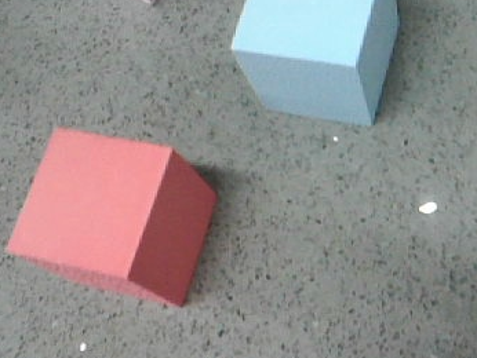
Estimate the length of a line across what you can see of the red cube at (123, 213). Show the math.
Physical size: about 8.2 cm
Opposite edges: (31, 187), (205, 237)
Apparent size = sqrt((205 - 31)^2 + (237 - 187)^2) = 181 px
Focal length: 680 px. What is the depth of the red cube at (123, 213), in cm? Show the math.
Distance from the camera = focal length * physical size / apparent size = 680 * 8.2 / 181 = 30.8 cm
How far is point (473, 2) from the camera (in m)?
0.358
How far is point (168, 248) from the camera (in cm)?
31.2
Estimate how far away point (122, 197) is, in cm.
29.4
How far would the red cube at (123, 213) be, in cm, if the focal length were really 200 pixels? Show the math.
Distance from the camera = focal length * physical size / apparent size = 200 * 8.2 / 181 = 9.1 cm
